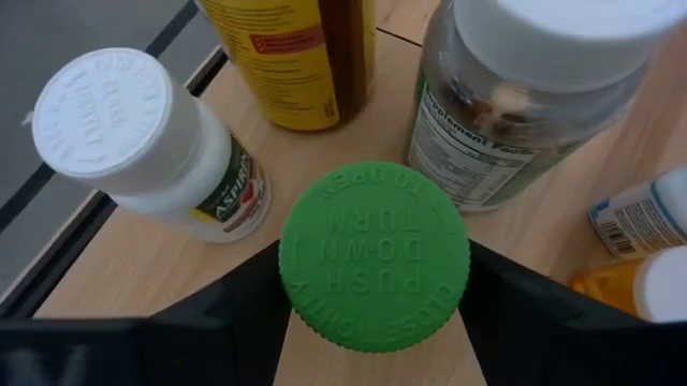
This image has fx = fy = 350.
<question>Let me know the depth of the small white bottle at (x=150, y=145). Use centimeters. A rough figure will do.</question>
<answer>10 cm</answer>
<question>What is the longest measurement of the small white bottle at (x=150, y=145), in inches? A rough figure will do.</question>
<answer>4 in</answer>
